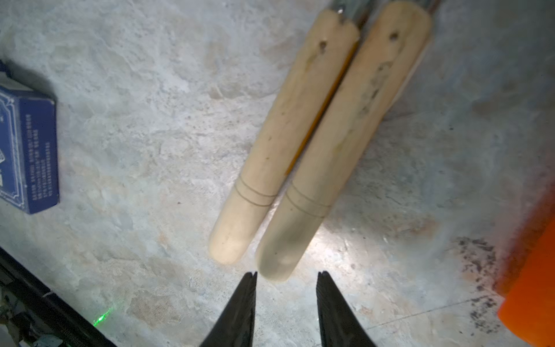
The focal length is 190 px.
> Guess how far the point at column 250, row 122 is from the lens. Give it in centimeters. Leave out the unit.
11.3
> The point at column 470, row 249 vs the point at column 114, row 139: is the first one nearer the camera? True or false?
True
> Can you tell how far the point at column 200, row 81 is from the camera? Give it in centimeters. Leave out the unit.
11.5
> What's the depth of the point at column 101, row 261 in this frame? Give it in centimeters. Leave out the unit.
18.1
